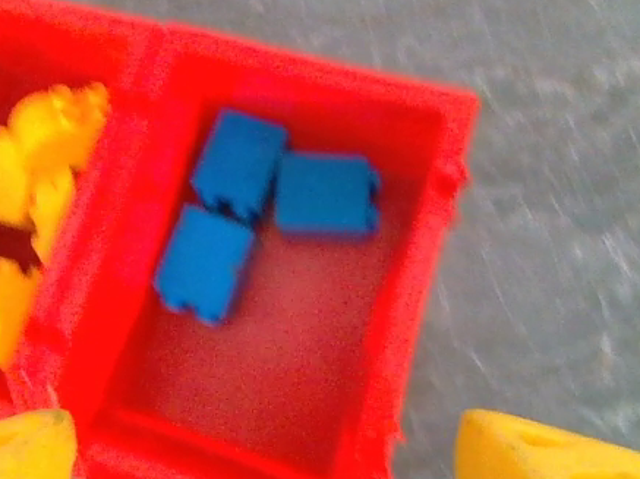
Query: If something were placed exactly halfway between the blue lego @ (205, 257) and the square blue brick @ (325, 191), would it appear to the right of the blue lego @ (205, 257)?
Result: yes
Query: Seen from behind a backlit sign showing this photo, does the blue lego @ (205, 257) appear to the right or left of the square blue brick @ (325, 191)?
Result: right
